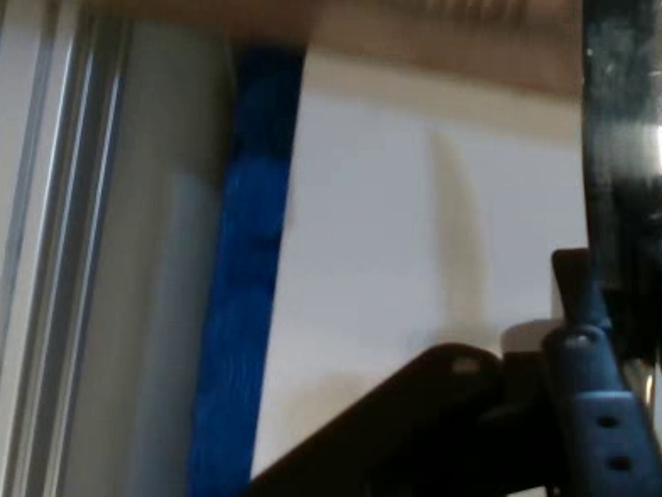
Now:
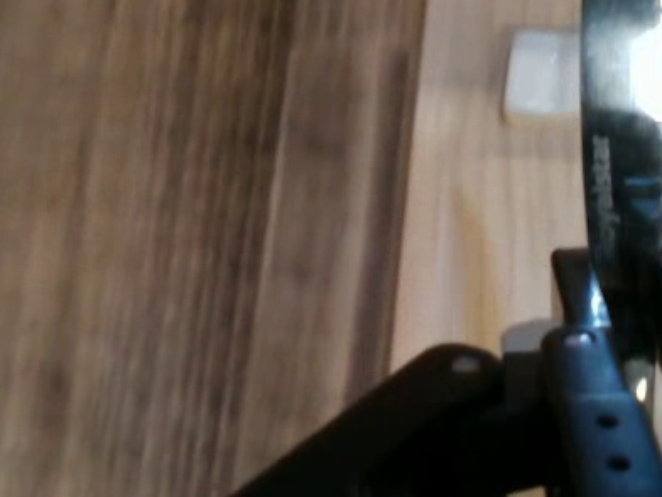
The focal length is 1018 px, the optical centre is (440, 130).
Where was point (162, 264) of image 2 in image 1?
out of view
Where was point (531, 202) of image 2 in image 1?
out of view
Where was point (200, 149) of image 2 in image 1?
out of view
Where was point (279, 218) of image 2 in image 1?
out of view
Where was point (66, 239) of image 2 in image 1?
out of view
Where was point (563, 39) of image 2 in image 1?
out of view
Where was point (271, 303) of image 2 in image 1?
out of view
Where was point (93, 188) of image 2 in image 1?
out of view
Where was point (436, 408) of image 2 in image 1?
on the gripper
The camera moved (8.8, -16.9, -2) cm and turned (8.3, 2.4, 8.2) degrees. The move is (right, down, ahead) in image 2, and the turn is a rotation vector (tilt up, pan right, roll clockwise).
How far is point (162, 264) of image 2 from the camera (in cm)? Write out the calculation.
In image 1: out of view, so can't triangulate
Estimated depth ≈ 38.7 cm
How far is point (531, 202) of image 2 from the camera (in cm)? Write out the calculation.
In image 1: out of view, so can't triangulate
Estimated depth ≈ 47.6 cm
